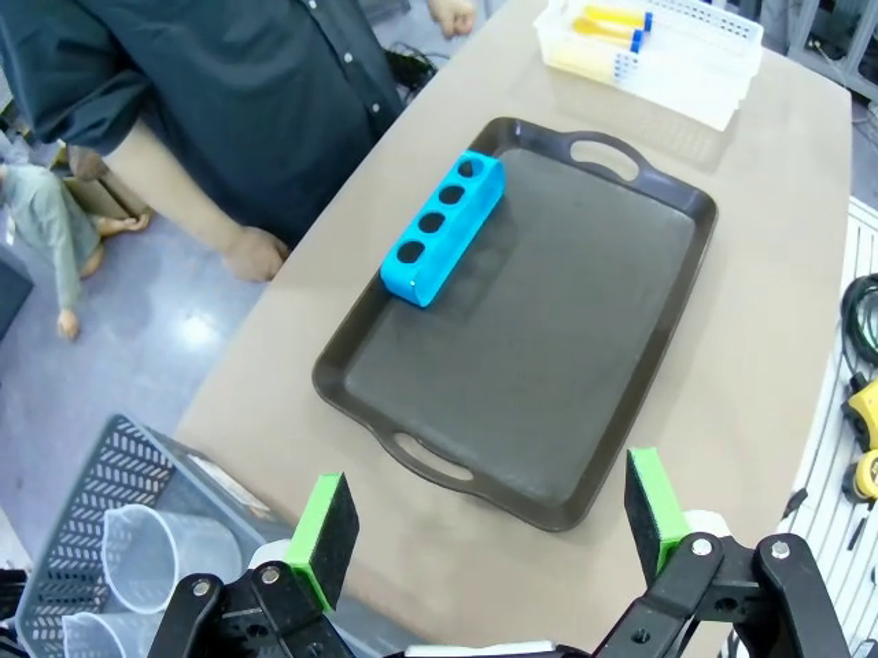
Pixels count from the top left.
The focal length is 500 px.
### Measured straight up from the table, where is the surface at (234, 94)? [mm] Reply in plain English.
It's 135 mm up.

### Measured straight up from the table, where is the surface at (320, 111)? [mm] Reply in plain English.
Its height is 36 mm.

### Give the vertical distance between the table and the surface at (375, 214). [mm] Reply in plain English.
It's 0 mm up.

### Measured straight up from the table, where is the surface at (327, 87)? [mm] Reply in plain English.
It's 58 mm up.

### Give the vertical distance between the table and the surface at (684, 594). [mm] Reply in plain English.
Its height is 364 mm.

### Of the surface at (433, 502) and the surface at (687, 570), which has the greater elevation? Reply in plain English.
The surface at (687, 570) is higher.

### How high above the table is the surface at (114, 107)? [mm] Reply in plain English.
Its height is 213 mm.

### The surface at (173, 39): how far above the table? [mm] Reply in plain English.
Its height is 236 mm.

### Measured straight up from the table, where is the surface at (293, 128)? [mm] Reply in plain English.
Its height is 41 mm.

